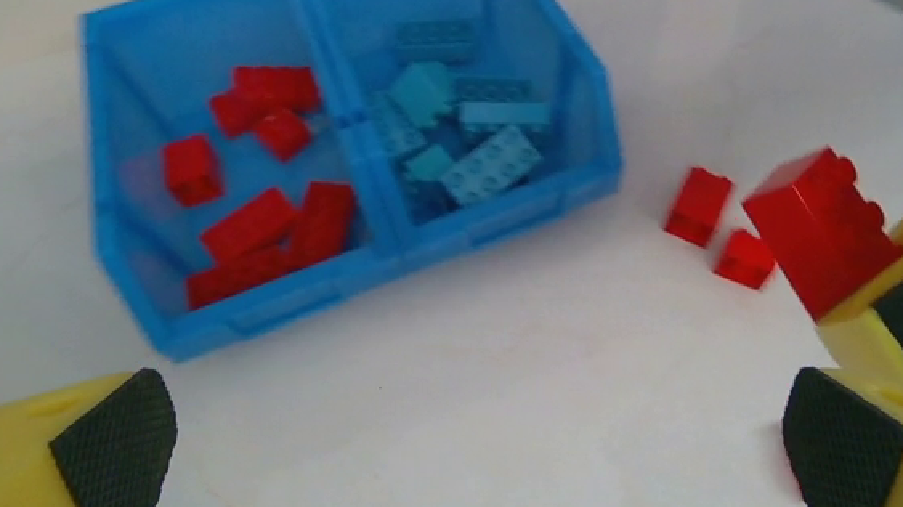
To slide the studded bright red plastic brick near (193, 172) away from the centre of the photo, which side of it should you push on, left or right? right
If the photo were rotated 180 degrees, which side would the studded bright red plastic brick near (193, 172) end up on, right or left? right
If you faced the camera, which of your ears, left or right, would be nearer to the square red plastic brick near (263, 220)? right
